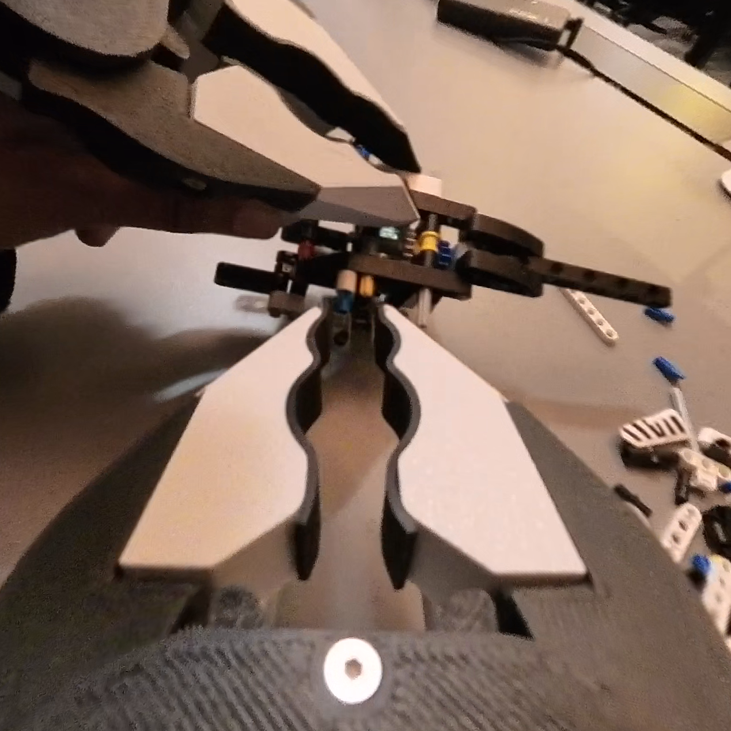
The Euclidean distance from the surface at column 326, row 517 to the surface at column 663, row 10 measures 254 cm.
The range from the camera to the surface at column 464, row 440 is 9 cm.
The camera sees the surface at column 288, row 196 at a depth of 13 cm.
Between the surface at column 81, row 39 and the surface at column 523, row 241, the object deeper in the scene is the surface at column 523, row 241.
Along the optical axis, the surface at column 663, row 10 lies beyond the surface at column 326, row 517 by 167 cm.
Measured in 3D, the distance from the surface at column 464, row 440 to the surface at column 81, row 39 is 11 cm.
Looking through the camera, the surface at column 586, row 519 is about 7 cm away.
